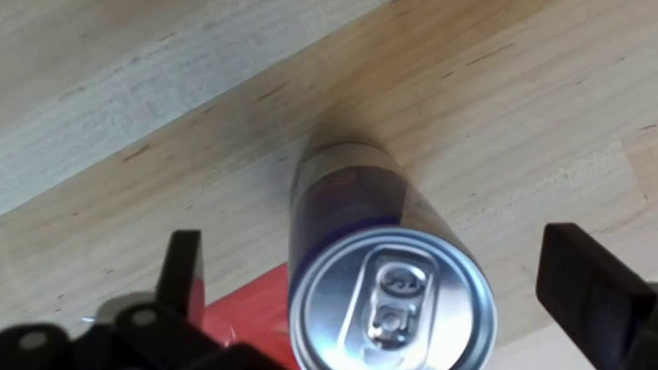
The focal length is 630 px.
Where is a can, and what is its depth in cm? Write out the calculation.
Position in the image: (390, 292)
Endpoints: (289, 275), (472, 257)
Apparent size = √((472 − 289)² + (275 − 257)²) = 184 px
Actual size ≈ 4.5 cm
Distance from the camera = focal length × actual size ÷ apparent size = 630 × 4.5 ÷ 184 = 15.4 cm
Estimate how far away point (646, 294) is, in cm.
12.0
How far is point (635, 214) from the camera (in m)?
0.28
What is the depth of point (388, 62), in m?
0.27
